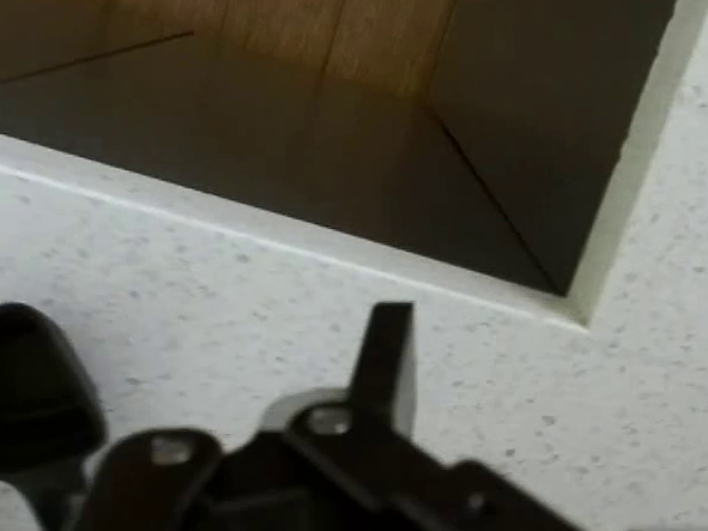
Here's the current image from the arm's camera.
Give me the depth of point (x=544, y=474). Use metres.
Approximately 0.316 metres.
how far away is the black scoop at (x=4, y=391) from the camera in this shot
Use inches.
Approximately 11.5 inches.
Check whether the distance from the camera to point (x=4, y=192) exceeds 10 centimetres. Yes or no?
Yes.
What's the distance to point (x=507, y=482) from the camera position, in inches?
Approximately 3.8 inches.
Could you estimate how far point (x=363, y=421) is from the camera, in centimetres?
Approximately 12.0 centimetres.
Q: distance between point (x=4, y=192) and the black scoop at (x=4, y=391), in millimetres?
Approximately 62 millimetres.
